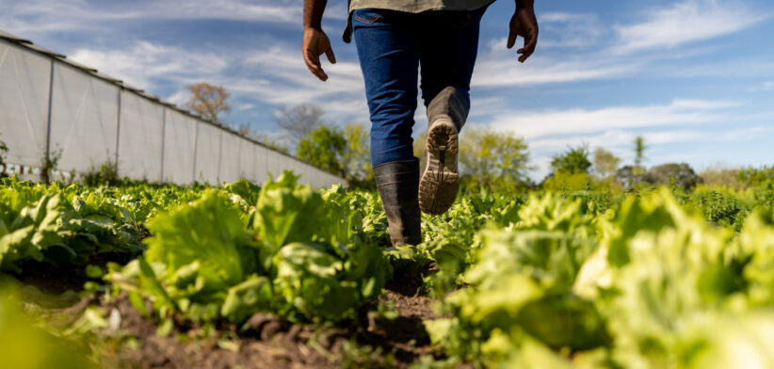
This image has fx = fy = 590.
Which is nearer to the camera, would you say: pixel x=600, y=314 or the black rubber boot located at x=442, y=151? -> Pixel x=600, y=314
Depth of the blue jeans from the viewer in meters? -> About 1.75 metres
Estimate depth: pixel x=442, y=164. (Unit: meters) -> About 1.70 metres
Find the distance between pixel x=183, y=304 and the camera. (Unit: meters) -> About 1.04 metres
